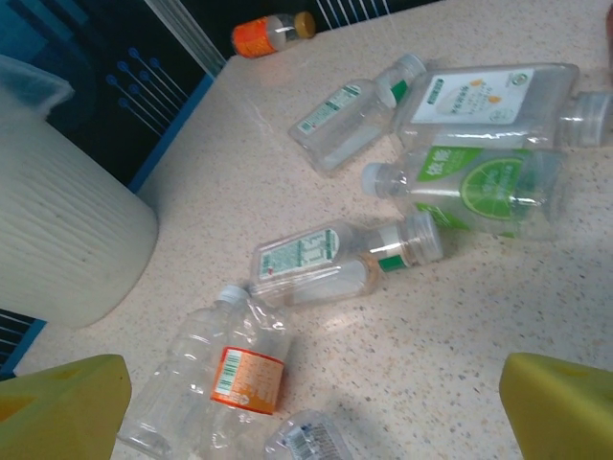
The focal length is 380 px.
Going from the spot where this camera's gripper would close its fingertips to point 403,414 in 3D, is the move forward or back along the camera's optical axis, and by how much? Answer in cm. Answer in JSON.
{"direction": "forward", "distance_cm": 17.1}

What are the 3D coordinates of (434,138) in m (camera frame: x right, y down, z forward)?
(0.108, -0.081, 0.319)

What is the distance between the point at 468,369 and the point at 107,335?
0.448 metres

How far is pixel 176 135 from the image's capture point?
2.387 feet

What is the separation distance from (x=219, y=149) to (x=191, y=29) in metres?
0.354

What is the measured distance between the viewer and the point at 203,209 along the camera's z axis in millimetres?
537

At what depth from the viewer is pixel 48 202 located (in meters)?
0.426

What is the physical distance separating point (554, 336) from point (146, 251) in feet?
1.613

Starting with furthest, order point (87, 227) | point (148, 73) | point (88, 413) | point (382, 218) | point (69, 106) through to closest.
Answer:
point (148, 73)
point (69, 106)
point (87, 227)
point (382, 218)
point (88, 413)

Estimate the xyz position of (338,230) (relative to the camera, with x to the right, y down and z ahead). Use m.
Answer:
(0.025, -0.003, 0.310)

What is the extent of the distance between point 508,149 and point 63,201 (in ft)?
1.539

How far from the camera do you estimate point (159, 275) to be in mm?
508

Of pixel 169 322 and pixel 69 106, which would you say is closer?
pixel 169 322

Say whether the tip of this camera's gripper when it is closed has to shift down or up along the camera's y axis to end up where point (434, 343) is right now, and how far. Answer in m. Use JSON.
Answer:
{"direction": "down", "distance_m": 0.047}

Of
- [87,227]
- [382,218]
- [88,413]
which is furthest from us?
[87,227]

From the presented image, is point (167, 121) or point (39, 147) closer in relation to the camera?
point (39, 147)

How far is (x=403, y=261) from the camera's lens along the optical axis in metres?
0.293

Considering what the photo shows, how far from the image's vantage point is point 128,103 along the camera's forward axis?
2.388 feet

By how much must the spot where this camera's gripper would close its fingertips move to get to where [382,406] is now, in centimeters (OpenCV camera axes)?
(5.4, 9.2, 18.1)

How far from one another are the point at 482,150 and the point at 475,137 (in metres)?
0.021

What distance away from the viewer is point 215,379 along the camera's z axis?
292 millimetres

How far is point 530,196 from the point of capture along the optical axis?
0.809 ft

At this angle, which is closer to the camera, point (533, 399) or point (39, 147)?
point (533, 399)

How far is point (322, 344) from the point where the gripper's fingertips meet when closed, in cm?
24.2

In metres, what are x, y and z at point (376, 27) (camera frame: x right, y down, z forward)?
(0.104, -0.312, 0.562)

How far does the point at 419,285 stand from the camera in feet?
1.016

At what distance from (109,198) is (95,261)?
8.6cm
